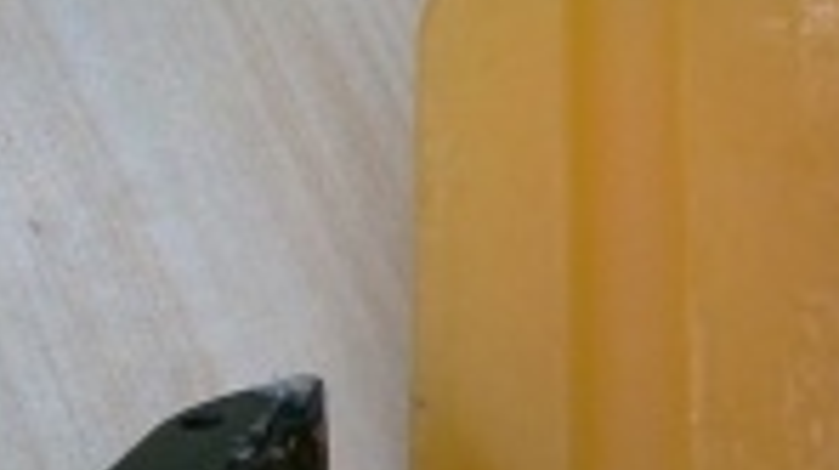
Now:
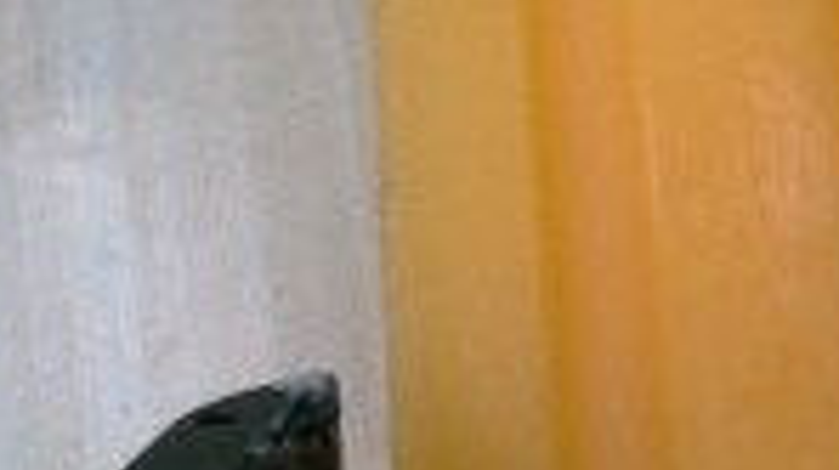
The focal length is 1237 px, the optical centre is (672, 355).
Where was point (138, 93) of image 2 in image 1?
out of view
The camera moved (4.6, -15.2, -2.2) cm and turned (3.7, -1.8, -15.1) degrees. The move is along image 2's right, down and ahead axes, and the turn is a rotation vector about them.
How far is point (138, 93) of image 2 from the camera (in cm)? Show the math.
Match in image 1: out of view, so can't triangulate
Depth ≈ 20.8 cm
